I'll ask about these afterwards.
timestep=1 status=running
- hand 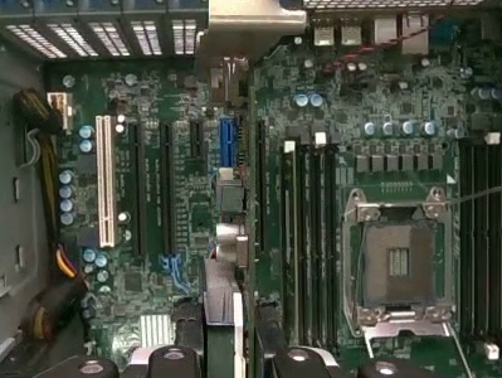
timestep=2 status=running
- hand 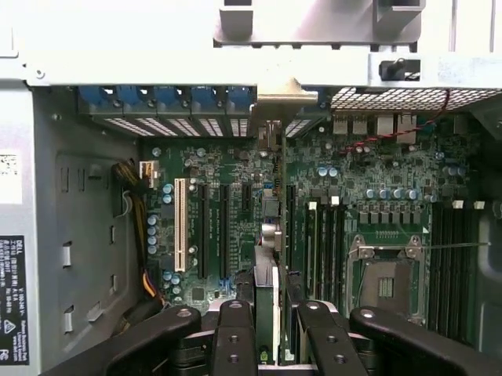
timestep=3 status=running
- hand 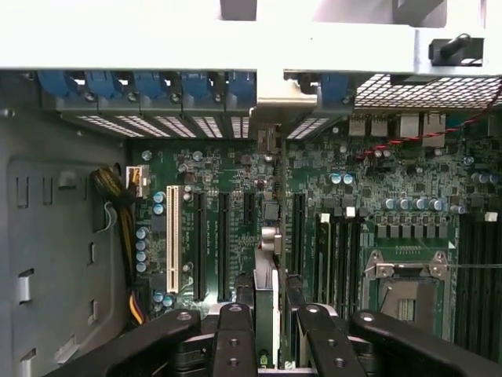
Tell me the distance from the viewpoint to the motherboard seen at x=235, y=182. The motherboard seen at x=235, y=182 sits about 258 mm away.
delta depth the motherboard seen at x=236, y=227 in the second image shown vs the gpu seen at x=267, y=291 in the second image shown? Estimated 163 mm.
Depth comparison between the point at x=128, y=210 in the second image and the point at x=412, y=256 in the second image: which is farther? Looks like the point at x=412, y=256 in the second image.
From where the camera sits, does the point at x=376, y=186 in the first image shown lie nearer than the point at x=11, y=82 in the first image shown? No.
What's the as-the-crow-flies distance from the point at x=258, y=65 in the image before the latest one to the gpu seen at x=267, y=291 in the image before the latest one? About 102 mm, straight-line.
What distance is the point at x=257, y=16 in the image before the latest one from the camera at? Looks like 303 mm.
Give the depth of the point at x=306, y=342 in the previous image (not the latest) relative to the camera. About 89 mm.
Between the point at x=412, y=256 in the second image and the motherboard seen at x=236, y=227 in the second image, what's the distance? 171 mm or so.
